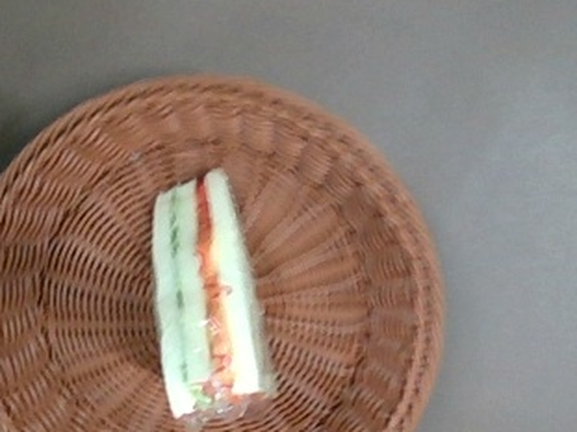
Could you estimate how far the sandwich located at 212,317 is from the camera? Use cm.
About 37.9 centimetres
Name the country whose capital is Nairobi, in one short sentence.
Nairobi is the capital of Kenya.
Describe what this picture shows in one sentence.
A wrapped sandwich with white bread and colourful fillings lies in a round brown woven basket on a plain grey surface.
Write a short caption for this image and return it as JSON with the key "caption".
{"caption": "A wrapped sandwich in a round wicker basket"}
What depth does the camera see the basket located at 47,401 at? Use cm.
About 46.3 centimetres
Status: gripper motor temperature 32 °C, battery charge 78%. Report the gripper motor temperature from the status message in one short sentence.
The gripper motor temperature is 32 °C.
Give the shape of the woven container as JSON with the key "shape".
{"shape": "round"}
